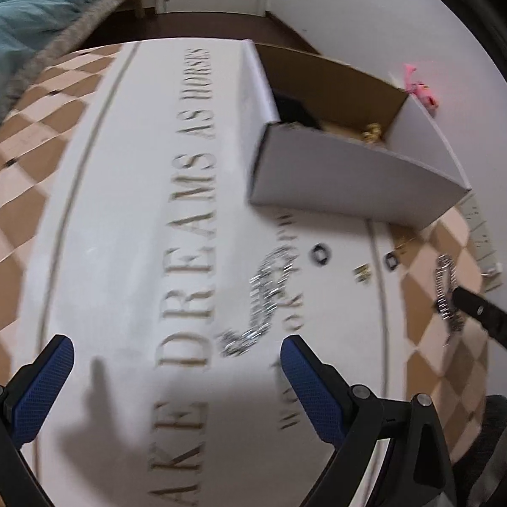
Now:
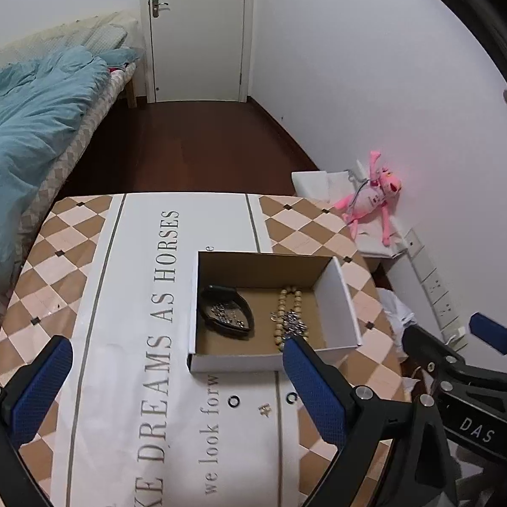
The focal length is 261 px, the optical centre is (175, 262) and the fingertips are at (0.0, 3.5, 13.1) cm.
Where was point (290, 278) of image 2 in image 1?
[362, 114]
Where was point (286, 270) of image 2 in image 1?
[359, 98]
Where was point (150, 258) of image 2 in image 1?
[175, 81]
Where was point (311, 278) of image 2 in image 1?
[384, 123]
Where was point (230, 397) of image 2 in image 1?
[313, 247]
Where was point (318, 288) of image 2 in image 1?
[393, 134]
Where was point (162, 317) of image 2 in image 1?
[197, 134]
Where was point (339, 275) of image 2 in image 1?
[422, 111]
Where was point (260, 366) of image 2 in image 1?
[361, 191]
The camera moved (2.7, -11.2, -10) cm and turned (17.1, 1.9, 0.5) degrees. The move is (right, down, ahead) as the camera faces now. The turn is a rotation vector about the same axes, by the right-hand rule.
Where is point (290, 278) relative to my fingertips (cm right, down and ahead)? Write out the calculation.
In image 1: (362, 114)
Lens distortion: too large to triangulate
Estimated depth: about 31.8 cm
Right of the camera: about 15.1 cm
Down from the camera: about 2.1 cm
Offset = (right, down, depth) - fingertips = (15.1, 2.1, 31.8) - (0.0, 3.5, 13.1) = (15.1, -1.4, 18.7) cm
Would closing now pinch that exact spot? no
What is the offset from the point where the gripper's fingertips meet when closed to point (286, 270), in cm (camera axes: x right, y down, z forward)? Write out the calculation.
In image 1: (359, 98)
Lens distortion: too large to triangulate
Estimated depth: about 30.6 cm
Right of the camera: about 13.9 cm
Down from the camera: about 1.0 cm
Offset = (right, down, depth) - fingertips = (13.9, 1.0, 30.6) - (0.0, 3.5, 13.1) = (13.9, -2.5, 17.5) cm
Would closing now pinch that exact spot? no
